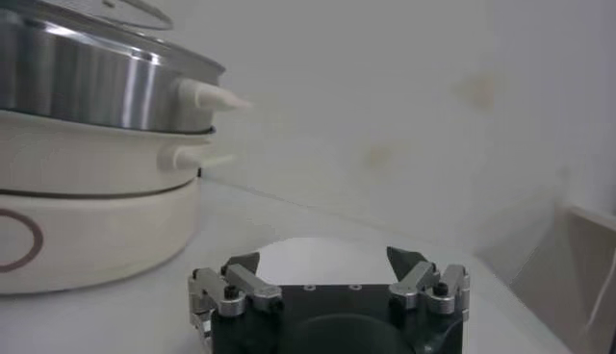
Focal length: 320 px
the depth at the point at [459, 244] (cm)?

68 centimetres

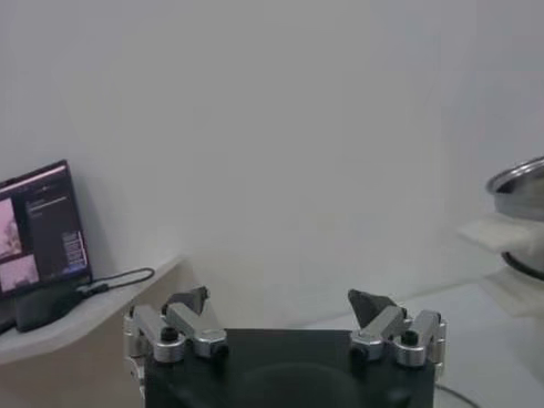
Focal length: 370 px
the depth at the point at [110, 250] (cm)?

77 centimetres

